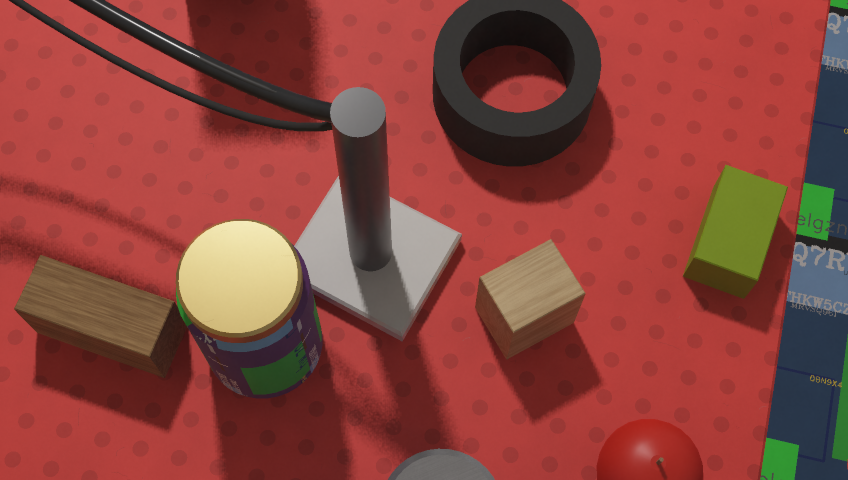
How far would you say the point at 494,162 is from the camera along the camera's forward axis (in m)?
0.87

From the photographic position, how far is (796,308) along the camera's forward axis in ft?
5.81

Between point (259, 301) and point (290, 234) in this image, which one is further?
point (290, 234)

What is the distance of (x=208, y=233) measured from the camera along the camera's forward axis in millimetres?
712

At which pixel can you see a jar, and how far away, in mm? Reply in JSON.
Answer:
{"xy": [250, 307], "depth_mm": 698}

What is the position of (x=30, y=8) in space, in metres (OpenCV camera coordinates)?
(-0.234, -0.138, 0.766)

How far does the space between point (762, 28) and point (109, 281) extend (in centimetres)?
48.3

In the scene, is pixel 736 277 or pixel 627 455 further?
pixel 736 277

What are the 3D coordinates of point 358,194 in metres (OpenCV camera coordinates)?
(-0.036, -0.025, 0.712)

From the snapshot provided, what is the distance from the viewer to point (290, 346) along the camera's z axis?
28.98 inches

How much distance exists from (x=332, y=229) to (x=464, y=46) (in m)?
0.15

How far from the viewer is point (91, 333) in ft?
2.56

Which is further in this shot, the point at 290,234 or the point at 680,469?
the point at 290,234

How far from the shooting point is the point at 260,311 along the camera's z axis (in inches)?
27.43

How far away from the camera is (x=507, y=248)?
33.66 inches

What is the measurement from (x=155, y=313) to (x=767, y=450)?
3.711 ft

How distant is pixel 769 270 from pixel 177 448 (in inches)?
15.77

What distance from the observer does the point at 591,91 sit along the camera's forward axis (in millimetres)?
842
